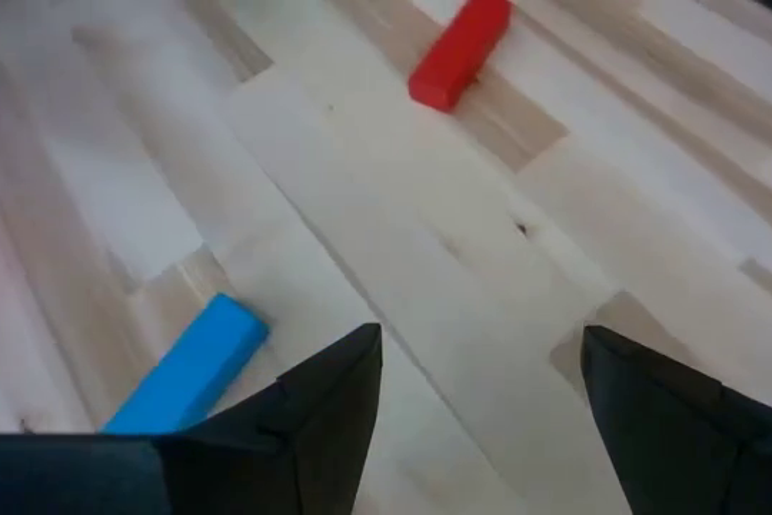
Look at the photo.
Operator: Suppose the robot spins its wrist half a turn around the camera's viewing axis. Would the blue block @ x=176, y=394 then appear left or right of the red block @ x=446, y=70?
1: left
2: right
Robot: 2
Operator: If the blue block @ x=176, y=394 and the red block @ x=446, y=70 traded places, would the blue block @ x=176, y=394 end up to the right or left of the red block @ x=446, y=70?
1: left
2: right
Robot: 2
